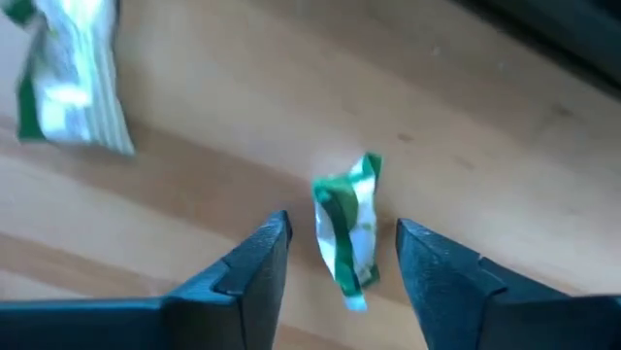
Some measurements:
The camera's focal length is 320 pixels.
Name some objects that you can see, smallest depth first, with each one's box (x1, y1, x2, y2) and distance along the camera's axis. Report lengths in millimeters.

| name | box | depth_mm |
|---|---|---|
| green white candy wrapper | [0, 0, 135, 155] | 81 |
| green white candy wrapper | [313, 153, 382, 311] | 93 |

